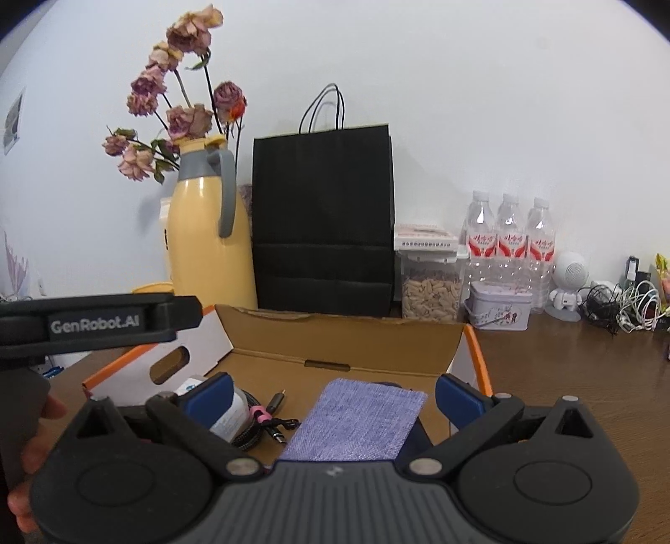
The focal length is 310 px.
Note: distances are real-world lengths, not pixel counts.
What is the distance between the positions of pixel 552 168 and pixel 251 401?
0.660 metres

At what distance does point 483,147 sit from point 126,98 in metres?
0.989

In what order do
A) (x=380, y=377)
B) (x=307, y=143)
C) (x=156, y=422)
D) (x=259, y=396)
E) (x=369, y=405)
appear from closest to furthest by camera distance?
(x=156, y=422) → (x=369, y=405) → (x=259, y=396) → (x=380, y=377) → (x=307, y=143)

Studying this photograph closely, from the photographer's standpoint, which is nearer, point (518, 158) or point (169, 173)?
point (518, 158)

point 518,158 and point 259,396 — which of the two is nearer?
point 259,396

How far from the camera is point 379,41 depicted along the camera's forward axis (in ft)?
1.544

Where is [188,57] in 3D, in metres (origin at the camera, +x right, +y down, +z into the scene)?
(-0.385, -0.640, 0.555)

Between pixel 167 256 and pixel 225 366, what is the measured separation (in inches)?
11.14

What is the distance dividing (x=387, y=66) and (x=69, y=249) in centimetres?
123.8

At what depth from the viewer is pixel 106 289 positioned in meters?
0.866

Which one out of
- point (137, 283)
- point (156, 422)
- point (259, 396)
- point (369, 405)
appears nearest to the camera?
point (156, 422)

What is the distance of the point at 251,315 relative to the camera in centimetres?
39.2

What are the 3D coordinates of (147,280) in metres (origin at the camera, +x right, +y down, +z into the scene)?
(-0.554, -0.064, 0.797)

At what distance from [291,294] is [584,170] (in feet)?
2.172

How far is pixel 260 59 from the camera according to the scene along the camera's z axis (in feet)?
1.754

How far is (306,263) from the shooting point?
0.543m

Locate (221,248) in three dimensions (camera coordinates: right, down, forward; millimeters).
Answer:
(-166, -77, 428)

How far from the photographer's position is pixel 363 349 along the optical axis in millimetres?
366

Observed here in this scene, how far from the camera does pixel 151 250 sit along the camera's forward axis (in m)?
0.761

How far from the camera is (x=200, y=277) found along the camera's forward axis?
432mm

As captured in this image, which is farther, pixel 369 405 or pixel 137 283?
pixel 137 283

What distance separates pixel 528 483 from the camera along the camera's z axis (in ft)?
0.144

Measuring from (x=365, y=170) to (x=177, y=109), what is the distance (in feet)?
1.103
